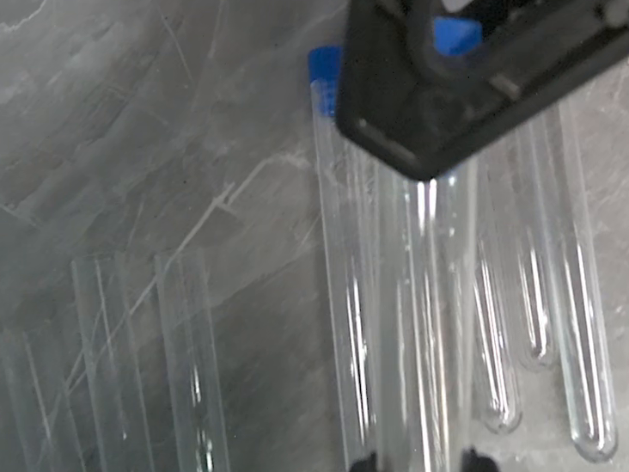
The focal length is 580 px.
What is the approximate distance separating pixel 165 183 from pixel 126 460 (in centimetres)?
8.6

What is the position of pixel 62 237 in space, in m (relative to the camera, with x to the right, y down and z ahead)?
(-0.085, -0.001, 0.231)

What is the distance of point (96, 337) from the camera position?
0.224 metres

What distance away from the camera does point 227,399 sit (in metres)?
0.207

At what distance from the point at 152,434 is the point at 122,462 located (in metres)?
0.013

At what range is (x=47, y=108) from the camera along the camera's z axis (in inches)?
9.32

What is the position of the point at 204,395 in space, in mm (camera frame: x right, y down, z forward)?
(-33, 47, 210)

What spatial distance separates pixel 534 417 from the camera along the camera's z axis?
174 millimetres

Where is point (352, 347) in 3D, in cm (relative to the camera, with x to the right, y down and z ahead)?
(1.4, 3.3, 19.4)

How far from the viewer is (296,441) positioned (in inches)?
7.81

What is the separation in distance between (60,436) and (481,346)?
0.471ft

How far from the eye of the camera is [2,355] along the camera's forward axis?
23.5 centimetres

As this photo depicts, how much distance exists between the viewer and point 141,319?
219 millimetres

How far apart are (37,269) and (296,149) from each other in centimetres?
10.0

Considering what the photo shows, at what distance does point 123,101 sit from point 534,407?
0.174m

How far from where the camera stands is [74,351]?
0.226 meters

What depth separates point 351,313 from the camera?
0.194 meters

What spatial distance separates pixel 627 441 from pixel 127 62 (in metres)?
0.209
